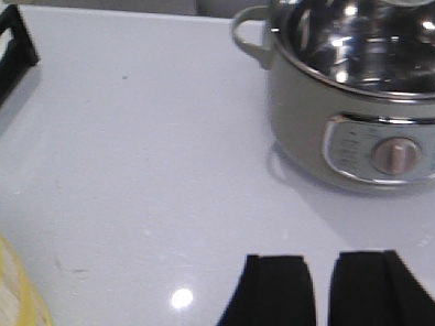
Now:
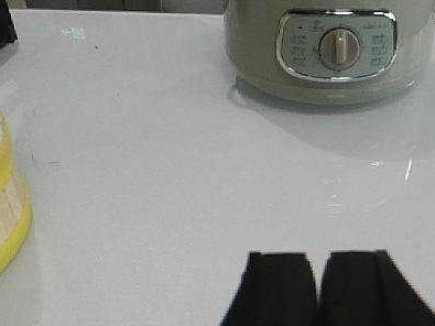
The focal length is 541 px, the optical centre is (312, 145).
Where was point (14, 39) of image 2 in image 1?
[37, 61]
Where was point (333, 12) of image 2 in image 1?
[391, 121]
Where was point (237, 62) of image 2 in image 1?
[277, 135]
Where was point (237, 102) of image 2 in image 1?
[276, 175]
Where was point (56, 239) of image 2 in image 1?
out of view
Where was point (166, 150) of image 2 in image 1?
[198, 252]
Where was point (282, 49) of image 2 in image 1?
[329, 148]
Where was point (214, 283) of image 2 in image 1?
out of view
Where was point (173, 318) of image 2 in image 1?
out of view
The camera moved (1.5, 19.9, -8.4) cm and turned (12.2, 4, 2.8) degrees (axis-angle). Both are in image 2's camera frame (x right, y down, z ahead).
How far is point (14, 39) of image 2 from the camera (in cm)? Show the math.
In image 1: (37, 61)
Lens distortion: small
Corrected for the turn = (37, 61) rotated by (-12.2, -4, -2.8) degrees = (-11, 191)
Parallax in y = 191 - 39 = 152 px
Pixels from centre = 191 - 145 = 46 px
Depth = (focal length * move down - pixels from centre * move ahead) / parallax = (541 * 19.9 - 46 * (-8.4)) / 152 = (10765.9 - (-386.4)) / 152 = 11152.3 / 152 = 73.4 cm
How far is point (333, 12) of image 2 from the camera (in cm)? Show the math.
In image 1: (391, 121)
Lens distortion: small
Corrected for the turn = (391, 121) rotated by (-12.2, -4, -2.8) degrees = (355, 234)
Parallax in y = 234 - 12 = 222 px
Pixels from centre = 234 - 145 = 89 px
Depth = (focal length * move down - pixels from centre * move ahead) / parallax = (541 * 19.9 - 89 * (-8.4)) / 222 = (10765.9 - (-747.6)) / 222 = 11513.5 / 222 = 51.9 cm
